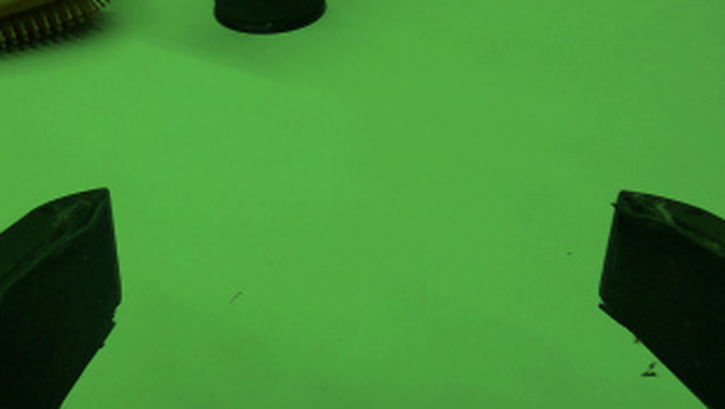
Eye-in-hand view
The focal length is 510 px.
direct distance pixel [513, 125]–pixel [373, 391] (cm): 16.3
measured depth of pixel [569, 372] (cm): 17.6
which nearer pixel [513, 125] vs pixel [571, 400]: pixel [571, 400]
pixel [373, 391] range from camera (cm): 16.8
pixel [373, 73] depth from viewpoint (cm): 30.4
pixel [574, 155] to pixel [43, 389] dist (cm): 24.4
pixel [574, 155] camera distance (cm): 25.5
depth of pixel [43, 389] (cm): 6.3
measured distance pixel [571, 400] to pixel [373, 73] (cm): 20.3
